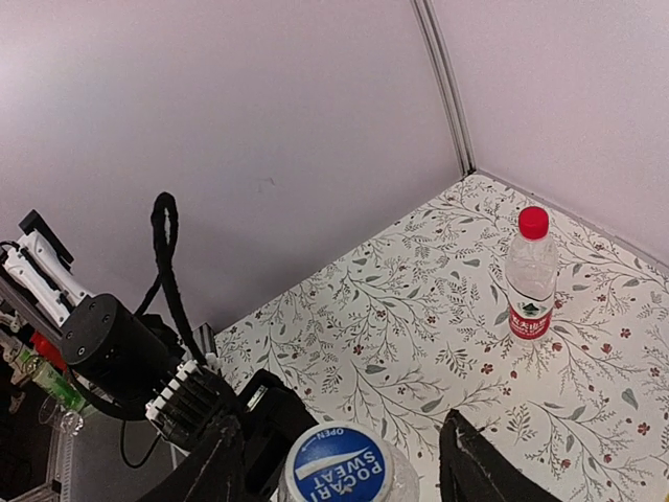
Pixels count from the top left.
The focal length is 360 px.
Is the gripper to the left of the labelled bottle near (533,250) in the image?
Yes.
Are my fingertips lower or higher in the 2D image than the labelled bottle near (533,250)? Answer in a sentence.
The fingertips are lower in the 2D image.
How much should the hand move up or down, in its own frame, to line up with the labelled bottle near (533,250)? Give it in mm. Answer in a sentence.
The TCP, moving up or down in the gripper frame to center on the labelled bottle near (533,250), needs to go 53 mm down.
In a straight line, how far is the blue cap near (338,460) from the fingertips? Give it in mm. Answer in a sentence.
The blue cap near (338,460) lies roughly 9 mm from the fingertips.
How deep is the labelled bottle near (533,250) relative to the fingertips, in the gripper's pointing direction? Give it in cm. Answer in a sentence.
The gripper's remaining advance to be level with the labelled bottle near (533,250) is 23.2 cm.
